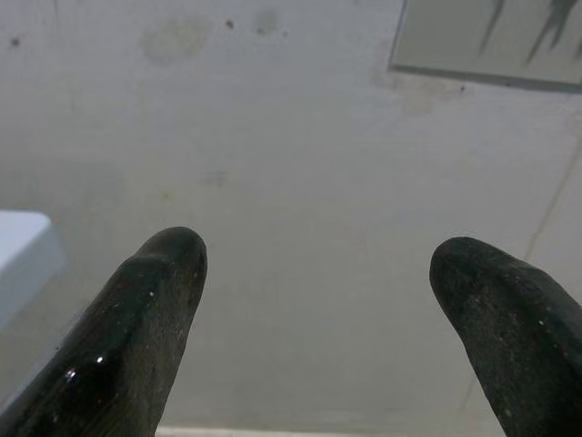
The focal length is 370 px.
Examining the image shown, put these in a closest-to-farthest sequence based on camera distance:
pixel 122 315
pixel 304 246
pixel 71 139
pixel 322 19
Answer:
pixel 122 315 < pixel 322 19 < pixel 71 139 < pixel 304 246

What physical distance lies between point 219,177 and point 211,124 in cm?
7.3

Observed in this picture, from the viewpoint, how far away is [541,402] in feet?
0.21

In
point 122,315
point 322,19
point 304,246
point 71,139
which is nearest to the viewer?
point 122,315

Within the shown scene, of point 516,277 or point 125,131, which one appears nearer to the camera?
point 516,277

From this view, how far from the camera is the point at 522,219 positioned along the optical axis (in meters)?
0.53

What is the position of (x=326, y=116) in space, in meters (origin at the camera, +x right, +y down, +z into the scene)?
(0.038, -0.127, 0.451)

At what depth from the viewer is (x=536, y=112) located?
0.45 m

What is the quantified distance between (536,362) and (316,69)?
0.41 m

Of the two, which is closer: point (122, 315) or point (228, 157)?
point (122, 315)

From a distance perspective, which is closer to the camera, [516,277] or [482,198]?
[516,277]

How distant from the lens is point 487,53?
16.17 inches

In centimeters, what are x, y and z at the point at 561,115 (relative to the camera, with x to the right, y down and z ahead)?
(33.0, -13.1, 45.4)

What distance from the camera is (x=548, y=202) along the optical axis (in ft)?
1.71

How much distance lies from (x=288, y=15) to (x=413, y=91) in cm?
16.7

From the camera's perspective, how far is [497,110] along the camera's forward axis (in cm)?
44.9

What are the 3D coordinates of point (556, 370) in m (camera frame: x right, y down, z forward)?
(0.043, 0.024, 0.061)

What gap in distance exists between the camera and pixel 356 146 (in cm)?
47.1

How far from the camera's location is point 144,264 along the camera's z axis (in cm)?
7.6

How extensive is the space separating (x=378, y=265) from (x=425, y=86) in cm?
26.8

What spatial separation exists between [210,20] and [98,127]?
0.627 feet

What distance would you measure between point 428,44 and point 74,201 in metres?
0.49

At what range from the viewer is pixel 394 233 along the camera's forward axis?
0.54m
